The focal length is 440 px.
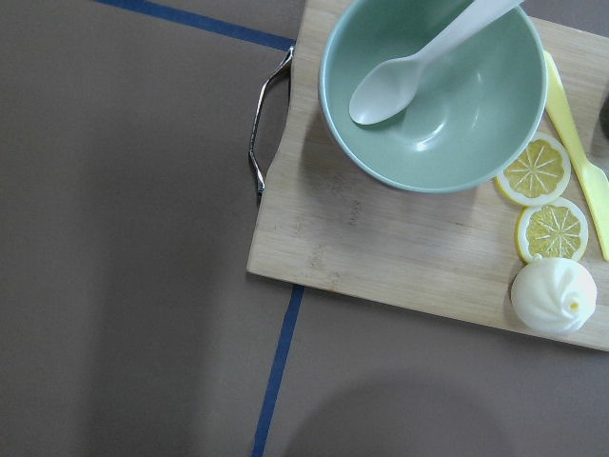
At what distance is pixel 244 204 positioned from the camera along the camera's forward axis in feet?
1.127

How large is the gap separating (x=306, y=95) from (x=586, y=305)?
0.258m

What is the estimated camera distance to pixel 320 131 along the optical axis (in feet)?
1.100

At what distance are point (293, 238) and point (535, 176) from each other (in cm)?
19.6

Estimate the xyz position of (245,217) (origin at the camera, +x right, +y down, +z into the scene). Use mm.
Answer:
(-47, -7, 344)

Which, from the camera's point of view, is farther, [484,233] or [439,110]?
[484,233]

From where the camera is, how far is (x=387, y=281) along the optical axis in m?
0.344

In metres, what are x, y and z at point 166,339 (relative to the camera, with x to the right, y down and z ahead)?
(-0.109, 0.088, 0.345)

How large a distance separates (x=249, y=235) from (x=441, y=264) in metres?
0.152

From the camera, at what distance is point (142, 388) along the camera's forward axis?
345mm

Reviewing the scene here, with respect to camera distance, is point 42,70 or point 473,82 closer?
point 473,82

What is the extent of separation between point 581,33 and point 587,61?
0.072ft

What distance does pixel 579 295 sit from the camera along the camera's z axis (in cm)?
32.0

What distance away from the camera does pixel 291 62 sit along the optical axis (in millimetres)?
333

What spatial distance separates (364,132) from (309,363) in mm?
183

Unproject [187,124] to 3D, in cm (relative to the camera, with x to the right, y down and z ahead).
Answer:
(-9.1, -7.9, 34.0)

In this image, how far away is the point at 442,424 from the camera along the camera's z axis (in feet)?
1.166

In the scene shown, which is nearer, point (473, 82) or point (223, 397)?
point (473, 82)

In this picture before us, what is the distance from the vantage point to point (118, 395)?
1.131ft

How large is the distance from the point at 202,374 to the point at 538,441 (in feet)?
0.914

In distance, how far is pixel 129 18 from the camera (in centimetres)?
33.5
